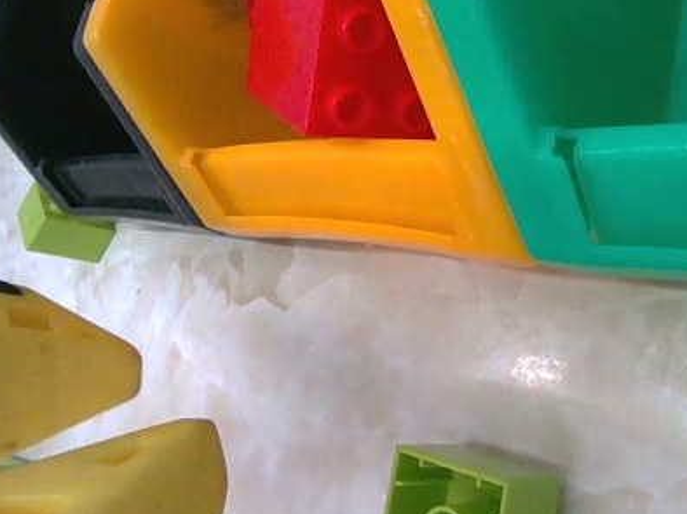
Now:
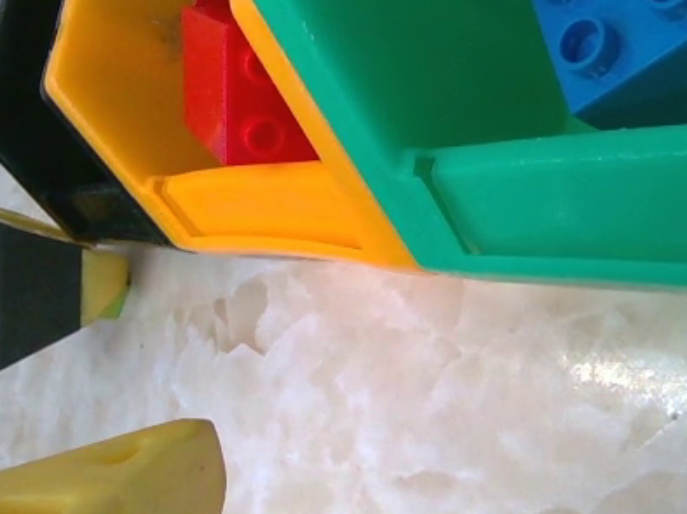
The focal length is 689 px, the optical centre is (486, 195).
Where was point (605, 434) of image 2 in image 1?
[686, 418]
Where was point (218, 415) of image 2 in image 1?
[228, 370]
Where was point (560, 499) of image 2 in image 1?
[630, 479]
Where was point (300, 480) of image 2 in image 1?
[323, 441]
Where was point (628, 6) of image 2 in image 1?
out of view
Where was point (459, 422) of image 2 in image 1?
[516, 395]
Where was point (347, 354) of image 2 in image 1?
[388, 317]
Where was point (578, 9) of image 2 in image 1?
out of view
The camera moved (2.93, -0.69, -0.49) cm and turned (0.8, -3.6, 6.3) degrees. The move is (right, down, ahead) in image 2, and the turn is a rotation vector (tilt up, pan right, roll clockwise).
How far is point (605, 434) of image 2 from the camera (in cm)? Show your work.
Same point in image 1: (686, 418)
Lens distortion: small
Corrected for the turn = (686, 418) rotated by (-0.8, 3.6, -6.3) degrees = (759, 407)
Parallax in x = 759 − 605 = 154 px
Pixels from centre = 759 − 486 = 273 px
Depth = (focal length × move right − pixels from centre × move ahead) ÷ parallax = (689 × 2.93 − 273 × (-0.49)) ÷ 154 = (2018.77 − (-133.77)) ÷ 154 = 2152.54 ÷ 154 = 14.0 cm
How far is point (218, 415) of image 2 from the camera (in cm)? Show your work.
Same point in image 1: (228, 370)
Lens distortion: small
Corrected for the turn = (228, 370) rotated by (-0.8, 3.6, -6.3) degrees = (296, 401)
Parallax in x = 296 − 218 = 78 px
Pixels from centre = 296 − 486 = -190 px
Depth = (focal length × move right − pixels from centre × move ahead) ÷ parallax = (689 × 2.93 − (-190) × (-0.49)) ÷ 78 = (2018.77 − 93.1) ÷ 78 = 1925.67 ÷ 78 = 24.7 cm
